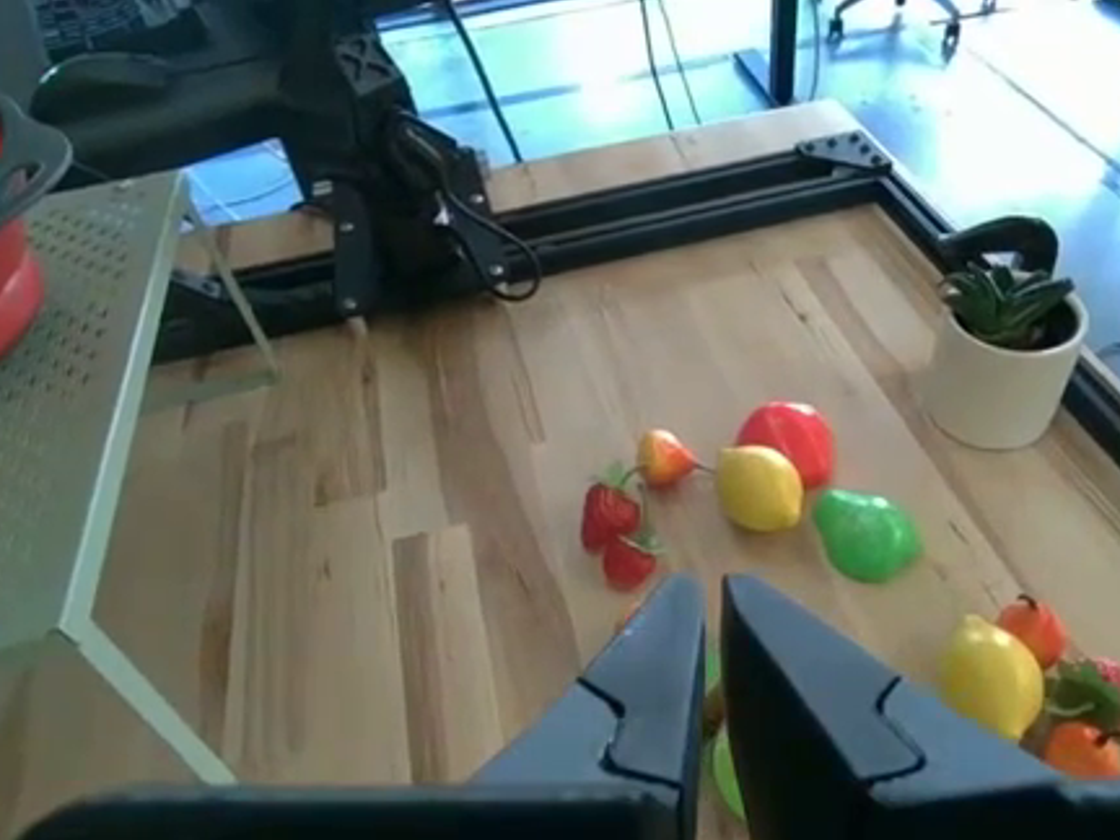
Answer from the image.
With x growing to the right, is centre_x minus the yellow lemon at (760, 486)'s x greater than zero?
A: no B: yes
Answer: A: no
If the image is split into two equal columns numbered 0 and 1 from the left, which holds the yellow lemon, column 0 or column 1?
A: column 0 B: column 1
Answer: B: column 1
